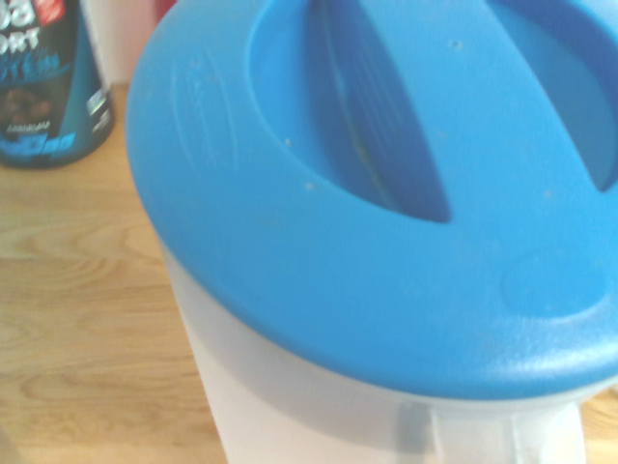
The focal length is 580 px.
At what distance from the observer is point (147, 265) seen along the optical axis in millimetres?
491

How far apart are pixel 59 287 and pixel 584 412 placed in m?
0.413

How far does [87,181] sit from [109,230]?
0.216 feet

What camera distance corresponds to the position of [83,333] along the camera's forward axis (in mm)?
446

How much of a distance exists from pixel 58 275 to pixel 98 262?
32mm

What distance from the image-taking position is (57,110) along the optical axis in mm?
520

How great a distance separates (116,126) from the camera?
595 mm

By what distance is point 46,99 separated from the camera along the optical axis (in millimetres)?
507

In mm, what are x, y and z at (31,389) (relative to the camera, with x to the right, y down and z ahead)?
(-195, 109, 415)

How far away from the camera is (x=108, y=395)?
1.364ft

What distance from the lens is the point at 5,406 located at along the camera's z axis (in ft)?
1.328

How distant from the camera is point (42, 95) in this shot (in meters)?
0.503

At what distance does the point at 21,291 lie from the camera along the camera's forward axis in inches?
18.32

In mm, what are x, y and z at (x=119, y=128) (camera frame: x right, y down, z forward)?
(-191, -106, 594)

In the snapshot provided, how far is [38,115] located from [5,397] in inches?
9.51

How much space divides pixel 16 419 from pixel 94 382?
53mm

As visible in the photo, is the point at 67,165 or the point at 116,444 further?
the point at 67,165

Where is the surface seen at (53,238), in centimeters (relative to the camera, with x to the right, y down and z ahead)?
(-21.7, 0.4, 50.2)

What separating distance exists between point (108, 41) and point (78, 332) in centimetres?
30.8

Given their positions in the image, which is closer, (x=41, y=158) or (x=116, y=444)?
(x=116, y=444)
